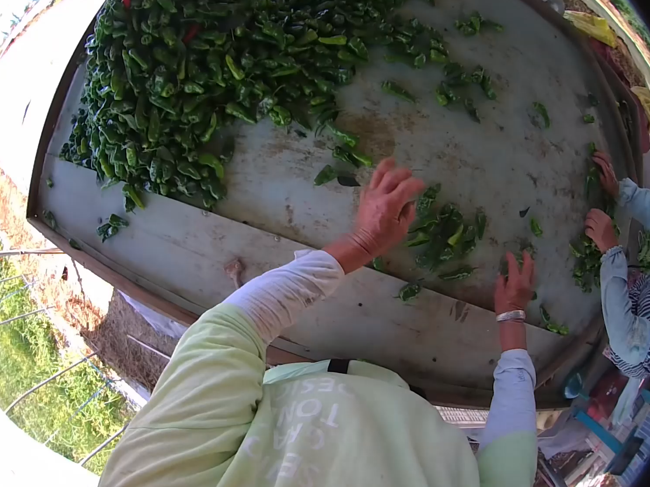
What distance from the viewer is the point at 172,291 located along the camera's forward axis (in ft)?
1.62

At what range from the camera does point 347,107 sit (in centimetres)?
44.9

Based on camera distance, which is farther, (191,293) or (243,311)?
(191,293)

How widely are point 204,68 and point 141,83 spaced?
123 mm

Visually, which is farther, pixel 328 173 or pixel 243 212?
pixel 243 212

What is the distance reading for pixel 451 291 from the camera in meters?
0.48

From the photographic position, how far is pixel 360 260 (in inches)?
14.36

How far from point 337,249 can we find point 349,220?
0.12 m

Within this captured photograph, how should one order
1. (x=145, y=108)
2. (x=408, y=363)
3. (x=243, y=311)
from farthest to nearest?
(x=408, y=363) → (x=145, y=108) → (x=243, y=311)

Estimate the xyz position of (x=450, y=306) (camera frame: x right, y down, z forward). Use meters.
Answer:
(0.248, 0.121, 0.472)

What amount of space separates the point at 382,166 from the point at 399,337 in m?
0.32

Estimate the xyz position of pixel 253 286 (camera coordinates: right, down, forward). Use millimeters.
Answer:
(-88, 54, 322)

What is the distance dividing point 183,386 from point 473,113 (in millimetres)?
619

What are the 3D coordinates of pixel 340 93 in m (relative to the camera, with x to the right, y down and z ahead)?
(0.035, -0.279, 0.445)

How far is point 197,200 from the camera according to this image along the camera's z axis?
46.2 cm

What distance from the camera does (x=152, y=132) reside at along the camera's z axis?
0.39 metres

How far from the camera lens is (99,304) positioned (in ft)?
5.80

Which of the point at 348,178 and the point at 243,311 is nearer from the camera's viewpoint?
the point at 243,311

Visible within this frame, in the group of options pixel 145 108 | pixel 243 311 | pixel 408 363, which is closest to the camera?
pixel 243 311

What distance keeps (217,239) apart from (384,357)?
0.40m

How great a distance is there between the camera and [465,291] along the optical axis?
0.48m

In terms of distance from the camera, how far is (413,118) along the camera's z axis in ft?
1.45

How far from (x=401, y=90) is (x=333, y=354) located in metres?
0.52
